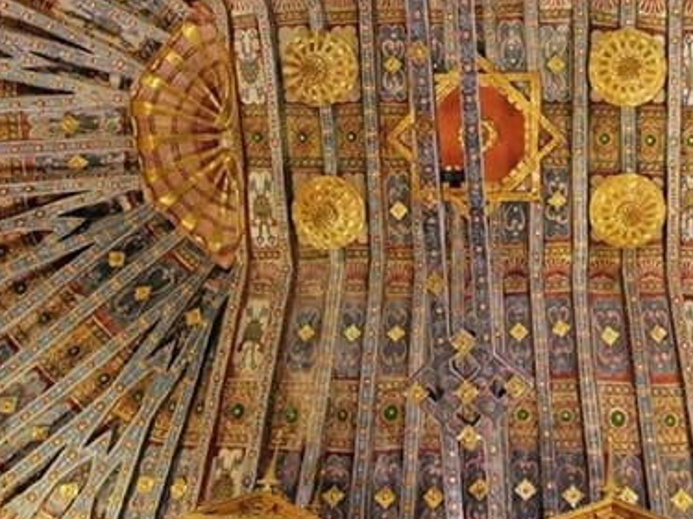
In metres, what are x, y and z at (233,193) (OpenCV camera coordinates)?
(-1.55, -0.95, 12.52)

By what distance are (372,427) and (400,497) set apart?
3.07 feet

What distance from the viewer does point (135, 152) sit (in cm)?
1226

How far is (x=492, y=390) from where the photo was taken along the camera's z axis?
417 inches

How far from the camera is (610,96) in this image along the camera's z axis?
432 inches

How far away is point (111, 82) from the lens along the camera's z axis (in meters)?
12.0

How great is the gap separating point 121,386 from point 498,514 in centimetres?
524

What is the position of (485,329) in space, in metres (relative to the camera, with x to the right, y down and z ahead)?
(1.72, 0.86, 10.74)

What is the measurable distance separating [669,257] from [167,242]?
6884mm

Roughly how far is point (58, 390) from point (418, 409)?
15.5 feet

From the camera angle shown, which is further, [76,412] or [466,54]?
[76,412]

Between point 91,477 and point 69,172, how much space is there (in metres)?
4.00

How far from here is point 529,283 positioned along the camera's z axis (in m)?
11.7

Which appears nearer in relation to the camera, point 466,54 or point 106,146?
point 466,54

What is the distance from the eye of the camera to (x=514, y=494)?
430 inches

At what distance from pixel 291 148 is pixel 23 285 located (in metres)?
4.02

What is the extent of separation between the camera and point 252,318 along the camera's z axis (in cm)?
1227

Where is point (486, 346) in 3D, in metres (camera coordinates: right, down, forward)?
(1.72, 1.05, 10.63)

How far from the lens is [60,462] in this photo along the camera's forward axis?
11888mm

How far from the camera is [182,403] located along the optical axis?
1197 cm
